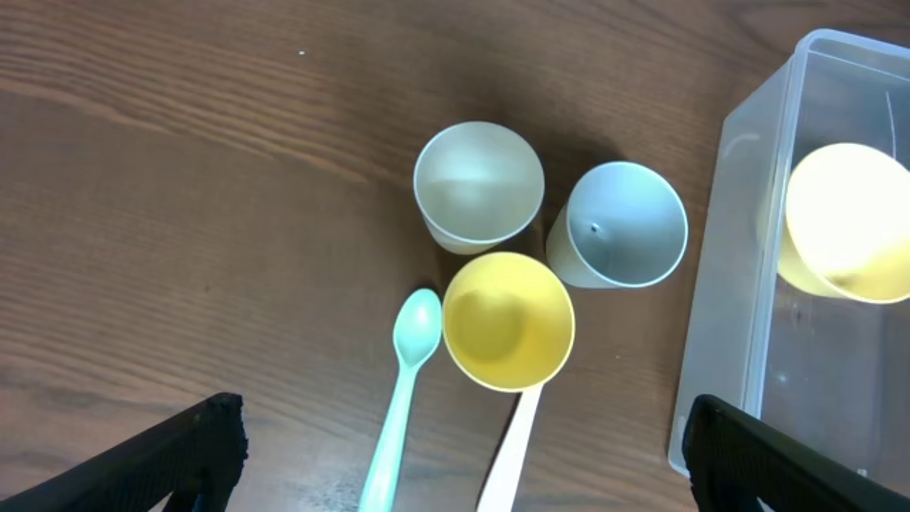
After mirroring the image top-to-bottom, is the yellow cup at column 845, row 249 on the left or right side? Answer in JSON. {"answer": "right"}
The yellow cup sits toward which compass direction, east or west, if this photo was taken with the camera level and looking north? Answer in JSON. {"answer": "east"}
